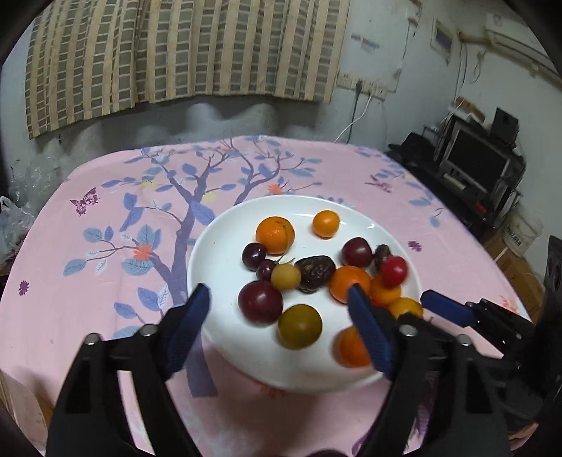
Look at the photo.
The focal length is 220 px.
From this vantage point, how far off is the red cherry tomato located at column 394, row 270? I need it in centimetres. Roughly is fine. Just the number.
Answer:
18
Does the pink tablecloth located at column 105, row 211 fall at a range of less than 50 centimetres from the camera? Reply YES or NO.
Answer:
YES
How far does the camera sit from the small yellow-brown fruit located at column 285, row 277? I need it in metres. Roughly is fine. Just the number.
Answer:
0.19
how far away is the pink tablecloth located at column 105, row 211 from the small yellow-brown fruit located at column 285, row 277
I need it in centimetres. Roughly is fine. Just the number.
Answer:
30
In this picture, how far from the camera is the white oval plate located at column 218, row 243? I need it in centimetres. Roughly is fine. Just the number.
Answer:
24
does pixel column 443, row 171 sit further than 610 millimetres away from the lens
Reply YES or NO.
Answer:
YES
